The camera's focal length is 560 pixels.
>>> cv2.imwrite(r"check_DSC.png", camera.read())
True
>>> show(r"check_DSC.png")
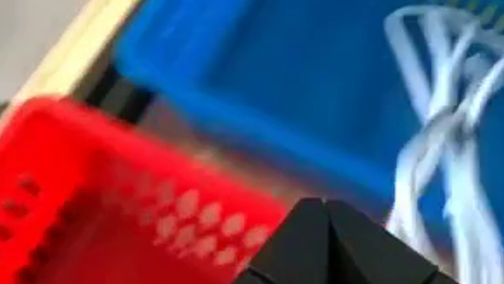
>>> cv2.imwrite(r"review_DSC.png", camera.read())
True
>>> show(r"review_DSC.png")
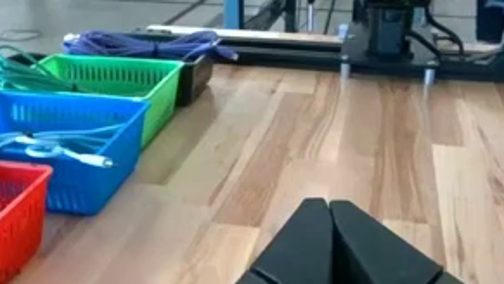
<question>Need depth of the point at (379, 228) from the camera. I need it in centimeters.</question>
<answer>9.1</answer>
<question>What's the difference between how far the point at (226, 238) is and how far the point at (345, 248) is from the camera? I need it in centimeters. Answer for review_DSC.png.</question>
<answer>32.8</answer>
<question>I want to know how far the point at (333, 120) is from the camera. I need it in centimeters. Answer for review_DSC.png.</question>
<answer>60.6</answer>
